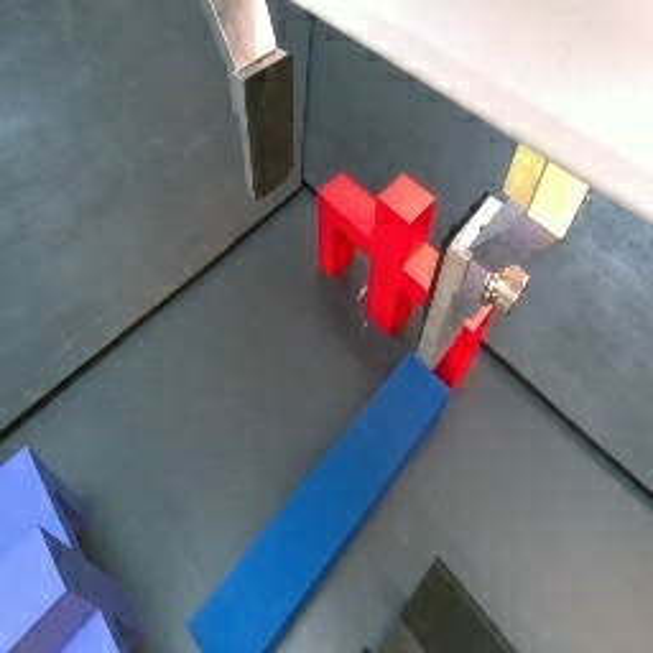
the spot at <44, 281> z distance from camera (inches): 12.4
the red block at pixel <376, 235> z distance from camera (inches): 11.9
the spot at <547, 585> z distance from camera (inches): 10.3
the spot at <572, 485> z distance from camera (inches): 11.4
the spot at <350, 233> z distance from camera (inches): 12.9
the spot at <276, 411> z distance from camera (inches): 12.6
